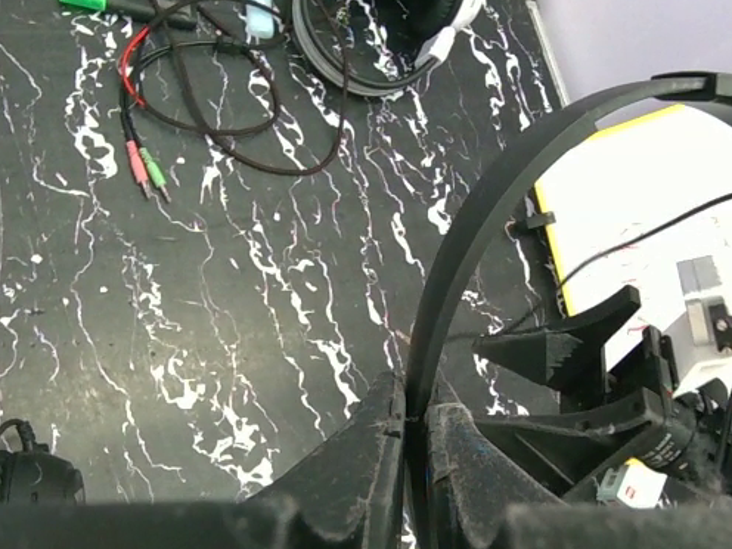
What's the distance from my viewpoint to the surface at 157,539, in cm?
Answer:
Approximately 3.3 cm
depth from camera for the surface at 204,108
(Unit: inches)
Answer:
Approximately 22.5 in
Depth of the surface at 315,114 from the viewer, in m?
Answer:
Approximately 0.622 m
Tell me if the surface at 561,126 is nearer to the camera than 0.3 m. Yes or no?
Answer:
Yes
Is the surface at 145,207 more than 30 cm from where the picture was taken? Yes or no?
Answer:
Yes
